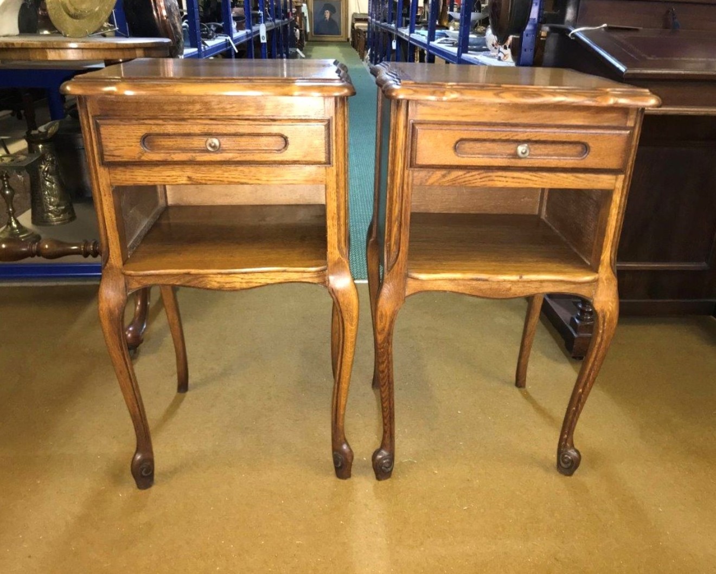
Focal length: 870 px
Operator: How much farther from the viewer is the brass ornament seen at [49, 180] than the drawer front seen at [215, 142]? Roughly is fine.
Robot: about 0.9 metres
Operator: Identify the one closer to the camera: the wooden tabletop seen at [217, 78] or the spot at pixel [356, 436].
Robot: the wooden tabletop seen at [217, 78]
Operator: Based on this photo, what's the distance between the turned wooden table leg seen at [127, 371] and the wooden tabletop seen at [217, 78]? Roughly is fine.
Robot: about 0.5 metres
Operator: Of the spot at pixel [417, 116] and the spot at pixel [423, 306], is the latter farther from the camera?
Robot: yes
